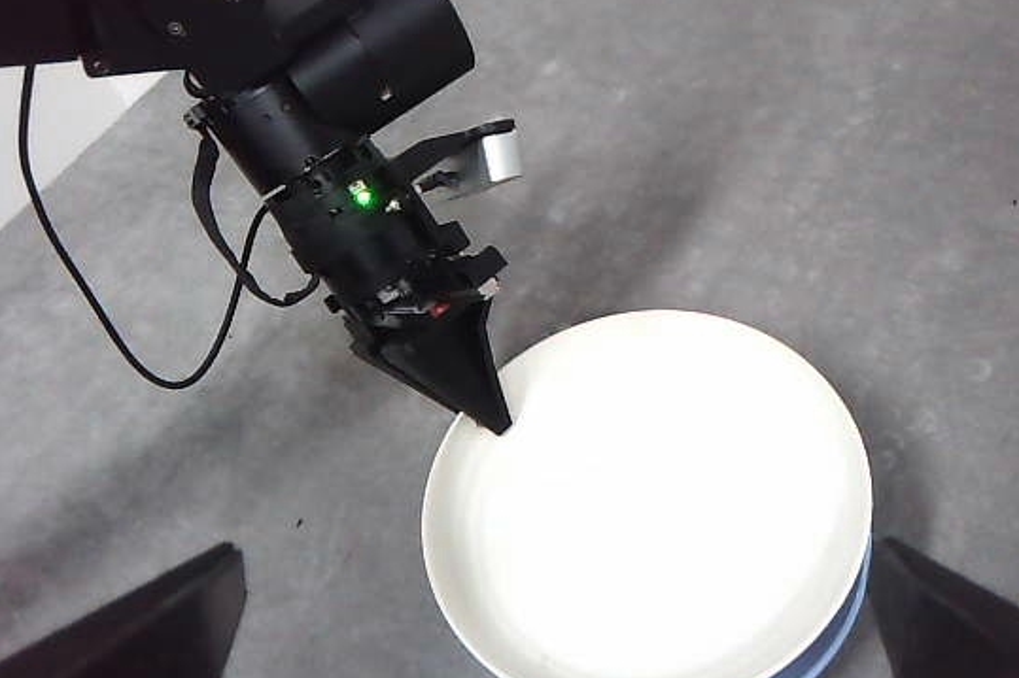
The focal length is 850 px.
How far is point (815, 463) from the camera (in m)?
0.37
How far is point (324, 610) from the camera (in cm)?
45.6
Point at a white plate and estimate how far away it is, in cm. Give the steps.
Pixel: (643, 550)
Endpoints: (424, 514), (870, 514)
Size in the image = 870 - 424 = 446 px
Actual size ≈ 19.5 cm
Distance from the camera = focal length * actual size / size in the image = 850 * 19.5 / 446 = 37.2 cm
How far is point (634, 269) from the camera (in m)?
0.55
